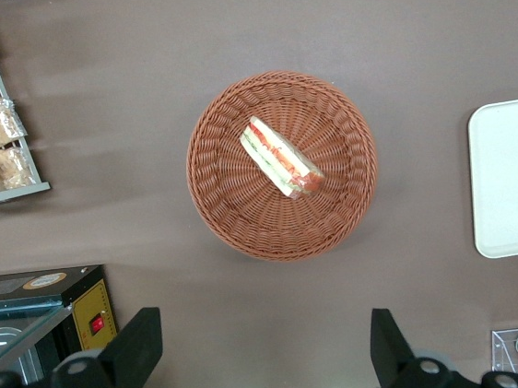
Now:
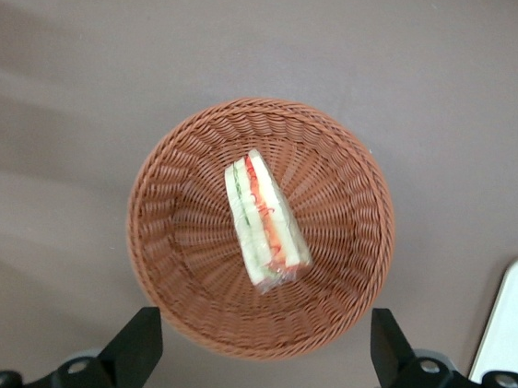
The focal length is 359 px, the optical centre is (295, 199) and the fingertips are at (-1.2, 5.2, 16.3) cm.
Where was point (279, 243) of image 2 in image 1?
[292, 165]
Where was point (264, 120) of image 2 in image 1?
[250, 93]
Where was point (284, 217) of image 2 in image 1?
[289, 149]
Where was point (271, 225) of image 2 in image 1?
[283, 157]
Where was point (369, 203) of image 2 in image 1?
[345, 118]
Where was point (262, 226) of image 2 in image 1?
[277, 160]
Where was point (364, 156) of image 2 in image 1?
[326, 87]
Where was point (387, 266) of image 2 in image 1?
[374, 155]
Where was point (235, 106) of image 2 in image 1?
[227, 93]
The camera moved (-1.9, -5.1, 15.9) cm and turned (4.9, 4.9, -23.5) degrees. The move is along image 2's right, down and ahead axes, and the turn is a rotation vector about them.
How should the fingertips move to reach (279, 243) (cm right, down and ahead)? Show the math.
Same point in image 1: (292, 165)
Lens distortion: small
Without the rotation = (292, 165) rotated by (-4.9, -4.9, 23.5) degrees = (270, 190)
Disparity in y = 190 - 243 = -53 px
Pixels from centre = 190 - 199 = -9 px
Depth = (focal length * move down - pixels from centre * move ahead) / disparity = (359 * (-5.1) - (-9) * 15.9) / (-53) = (-1830.9 - (-143.1)) / (-53) = -1687.8 / (-53) = 31.8 cm
Right of the camera = (x - centre x) * depth / focal length = (279 - 295) * 31.8 / 359 = -1.4 cm
Down from the camera = (y - centre y) * depth / focal length = (243 - 199) * 31.8 / 359 = 3.9 cm
From the fingertips = (right, down, depth) - fingertips = (-1.4, 3.9, 31.8) - (-1.2, 5.2, 16.3) = (-0.2, -1.3, 15.5) cm
Between the fingers? no
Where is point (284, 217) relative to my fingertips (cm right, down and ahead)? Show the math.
Same point in image 1: (289, 149)
Lens distortion: small
Without the rotation = (289, 149) rotated by (-4.9, -4.9, 23.5) degrees = (273, 175)
Disparity in y = 175 - 217 = -42 px
Pixels from centre = 175 - 199 = -24 px
Depth = (focal length * move down - pixels from centre * move ahead) / disparity = (359 * (-5.1) - (-24) * 15.9) / (-42) = (-1830.9 - (-381.6)) / (-42) = -1449.3 / (-42) = 34.5 cm
Right of the camera = (x - centre x) * depth / focal length = (284 - 295) * 34.5 / 359 = -1.1 cm
Down from the camera = (y - centre y) * depth / focal length = (217 - 199) * 34.5 / 359 = 1.7 cm
From the fingertips = (right, down, depth) - fingertips = (-1.1, 1.7, 34.5) - (-1.2, 5.2, 16.3) = (0.1, -3.5, 18.2) cm
Between the fingers? no
